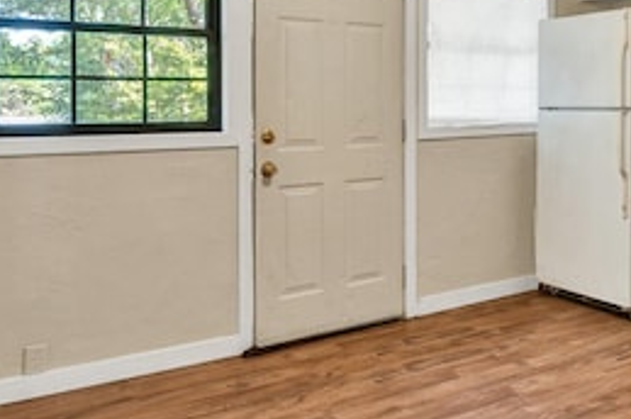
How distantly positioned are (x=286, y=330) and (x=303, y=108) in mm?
1121

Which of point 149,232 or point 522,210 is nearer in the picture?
point 149,232

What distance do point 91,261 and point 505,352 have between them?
1.92 meters

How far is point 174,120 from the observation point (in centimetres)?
374

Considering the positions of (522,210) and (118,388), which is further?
(522,210)

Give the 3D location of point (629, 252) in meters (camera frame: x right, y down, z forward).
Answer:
(1.71, 0.25, 3.91)

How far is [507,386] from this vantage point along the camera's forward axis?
10.7 feet

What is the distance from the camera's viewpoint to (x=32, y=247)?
3.52 m

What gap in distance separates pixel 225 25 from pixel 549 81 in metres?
1.92

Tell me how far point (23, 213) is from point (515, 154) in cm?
264

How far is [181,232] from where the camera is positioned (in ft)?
12.4

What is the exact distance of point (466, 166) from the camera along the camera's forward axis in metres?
4.42

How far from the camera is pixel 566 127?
425cm

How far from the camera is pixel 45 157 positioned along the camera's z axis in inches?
137

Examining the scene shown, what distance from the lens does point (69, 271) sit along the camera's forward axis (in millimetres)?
3588

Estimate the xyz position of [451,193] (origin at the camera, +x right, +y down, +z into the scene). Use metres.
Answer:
(0.80, -0.09, 4.40)

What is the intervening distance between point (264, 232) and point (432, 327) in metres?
1.04

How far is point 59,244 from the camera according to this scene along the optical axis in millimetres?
3560

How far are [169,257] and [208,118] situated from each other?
666 millimetres

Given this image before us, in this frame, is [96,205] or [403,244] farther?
[403,244]

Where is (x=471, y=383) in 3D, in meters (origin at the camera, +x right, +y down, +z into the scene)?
(0.69, 0.76, 3.32)
